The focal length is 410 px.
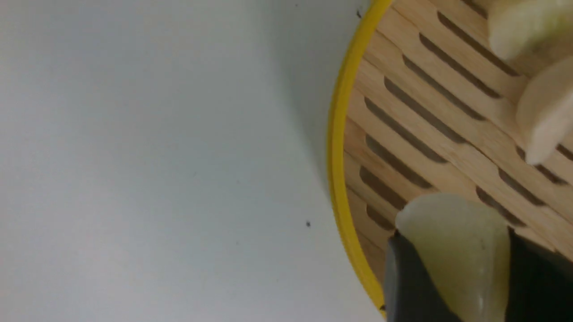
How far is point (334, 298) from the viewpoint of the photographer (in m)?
0.25

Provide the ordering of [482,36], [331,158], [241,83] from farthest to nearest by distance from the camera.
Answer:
1. [241,83]
2. [482,36]
3. [331,158]

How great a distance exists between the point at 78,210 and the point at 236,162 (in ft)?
0.35

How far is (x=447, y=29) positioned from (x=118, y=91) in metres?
0.19

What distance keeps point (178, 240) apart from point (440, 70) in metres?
0.18

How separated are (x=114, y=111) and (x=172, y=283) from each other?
0.371ft

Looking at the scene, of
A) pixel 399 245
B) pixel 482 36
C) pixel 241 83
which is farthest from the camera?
pixel 241 83

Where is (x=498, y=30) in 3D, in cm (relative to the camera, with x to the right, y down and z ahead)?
(9.8, -6.7, 19.7)

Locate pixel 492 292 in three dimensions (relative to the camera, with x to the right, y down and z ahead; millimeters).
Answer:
(51, 32, 106)

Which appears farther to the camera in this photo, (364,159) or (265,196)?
(265,196)

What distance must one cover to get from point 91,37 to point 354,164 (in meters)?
0.18

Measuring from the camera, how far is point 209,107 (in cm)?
24.8

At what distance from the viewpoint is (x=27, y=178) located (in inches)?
10.23

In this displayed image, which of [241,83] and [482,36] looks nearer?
[482,36]

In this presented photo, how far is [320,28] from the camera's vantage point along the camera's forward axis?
0.24 meters

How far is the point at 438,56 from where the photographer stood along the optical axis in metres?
0.21

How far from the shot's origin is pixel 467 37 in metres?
0.21

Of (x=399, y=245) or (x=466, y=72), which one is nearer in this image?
(x=399, y=245)

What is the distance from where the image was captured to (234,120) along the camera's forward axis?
9.74 inches

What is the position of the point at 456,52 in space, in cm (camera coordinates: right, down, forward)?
(8.2, -5.9, 20.7)

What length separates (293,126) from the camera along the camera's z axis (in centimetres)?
24.5

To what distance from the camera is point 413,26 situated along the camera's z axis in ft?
0.68

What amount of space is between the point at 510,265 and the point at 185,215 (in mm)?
195
